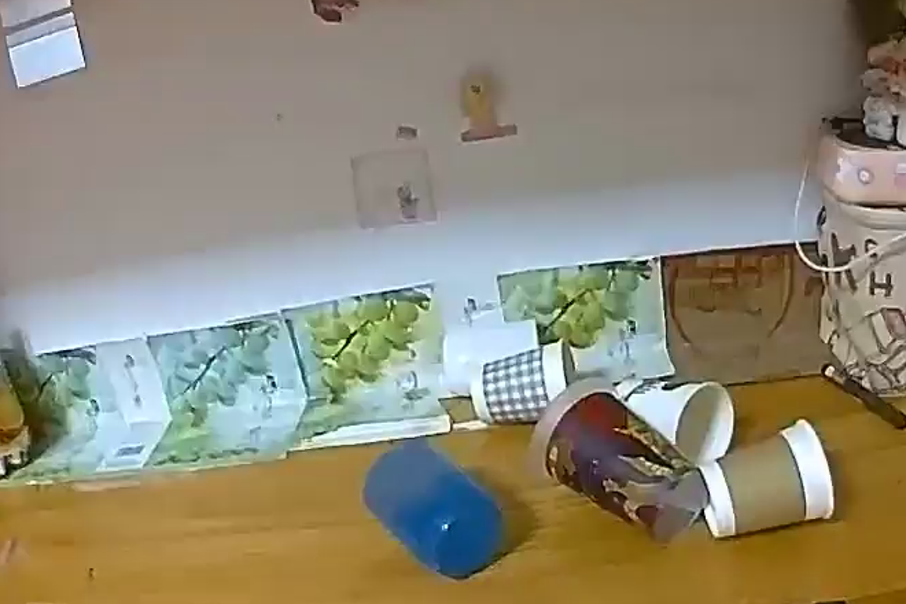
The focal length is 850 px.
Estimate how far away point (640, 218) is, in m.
0.779
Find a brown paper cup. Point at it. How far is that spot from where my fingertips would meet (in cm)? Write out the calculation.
Where the fingertips would meet: at (446, 602), depth ≈ 12.9 cm
Brown paper cup: at (597, 449), depth ≈ 59.2 cm
Forward = object depth - fingertip depth = 59.2 - 12.9 = 46.3 cm
Right of the fingertips ≈ 11.1 cm
Down from the fingertips ≈ 2.1 cm
Distance = sqrt(forward^2 + right^2 + down^2) = sqrt(46.3^2 + 11.1^2 + 2.1^2) = 47.7 cm
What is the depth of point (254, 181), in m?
0.784
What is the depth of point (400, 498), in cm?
61.2
